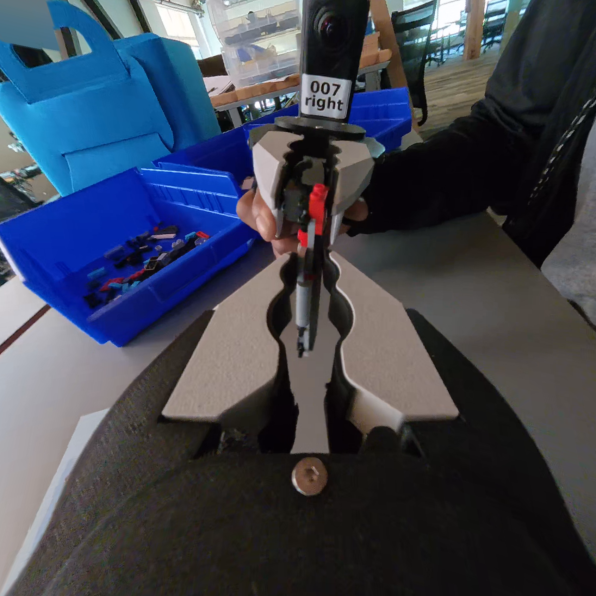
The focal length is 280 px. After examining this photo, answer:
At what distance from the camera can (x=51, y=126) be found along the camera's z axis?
1.650 feet

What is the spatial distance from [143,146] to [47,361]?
411 millimetres

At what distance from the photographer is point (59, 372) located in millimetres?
301

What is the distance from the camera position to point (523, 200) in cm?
27.3

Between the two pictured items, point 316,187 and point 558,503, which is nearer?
point 558,503

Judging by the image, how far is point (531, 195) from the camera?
0.260 m

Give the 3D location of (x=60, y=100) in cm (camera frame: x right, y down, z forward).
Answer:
(-39.5, -33.4, 47.6)

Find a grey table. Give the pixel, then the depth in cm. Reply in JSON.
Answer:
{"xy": [465, 294], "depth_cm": 24.4}

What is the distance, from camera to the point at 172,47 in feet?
1.633

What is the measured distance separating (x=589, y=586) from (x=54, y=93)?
0.731m

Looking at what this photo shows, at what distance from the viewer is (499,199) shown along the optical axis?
1.011ft

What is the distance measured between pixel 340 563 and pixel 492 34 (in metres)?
7.392

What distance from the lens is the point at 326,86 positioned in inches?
8.44

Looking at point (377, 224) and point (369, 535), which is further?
point (377, 224)

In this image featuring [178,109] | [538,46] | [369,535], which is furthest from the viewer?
[178,109]

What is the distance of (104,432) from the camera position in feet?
0.212

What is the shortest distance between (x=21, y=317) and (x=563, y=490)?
576 mm

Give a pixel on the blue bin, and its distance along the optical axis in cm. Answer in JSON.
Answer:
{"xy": [81, 238], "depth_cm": 46.5}

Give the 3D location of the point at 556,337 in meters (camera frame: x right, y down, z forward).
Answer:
(0.185, 0.027, 0.196)
